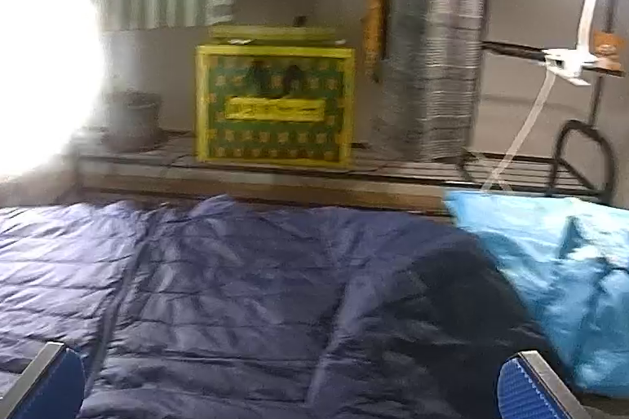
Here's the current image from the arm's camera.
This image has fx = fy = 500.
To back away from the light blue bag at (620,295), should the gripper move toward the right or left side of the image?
left
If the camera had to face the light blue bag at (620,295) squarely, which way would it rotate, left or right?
right
